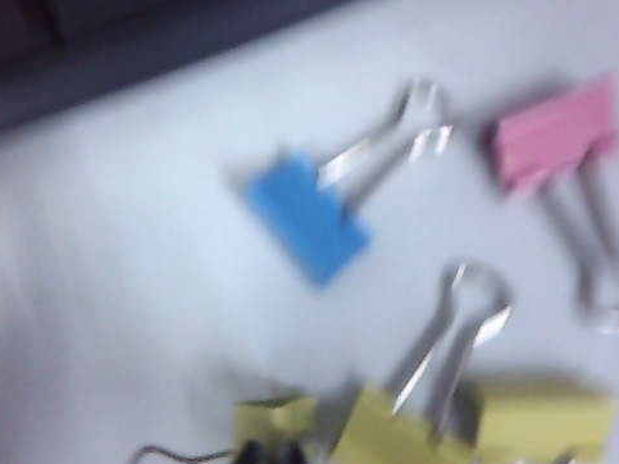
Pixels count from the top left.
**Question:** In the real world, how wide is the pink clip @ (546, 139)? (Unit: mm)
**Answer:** 15 mm

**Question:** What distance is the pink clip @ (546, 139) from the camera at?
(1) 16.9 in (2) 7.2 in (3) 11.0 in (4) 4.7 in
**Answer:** (4)

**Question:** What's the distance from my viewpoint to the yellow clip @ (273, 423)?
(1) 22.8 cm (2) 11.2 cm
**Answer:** (2)

